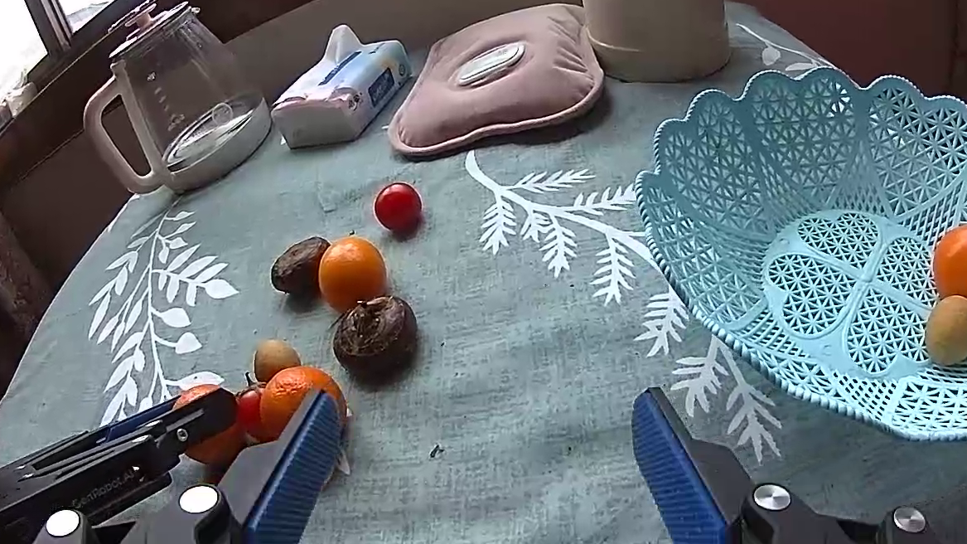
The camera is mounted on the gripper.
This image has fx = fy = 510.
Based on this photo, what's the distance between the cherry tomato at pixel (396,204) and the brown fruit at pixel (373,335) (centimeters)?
10.5 centimetres
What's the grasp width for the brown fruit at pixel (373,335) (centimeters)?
4.2 centimetres
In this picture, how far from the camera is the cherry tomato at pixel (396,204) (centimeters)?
30.9 centimetres
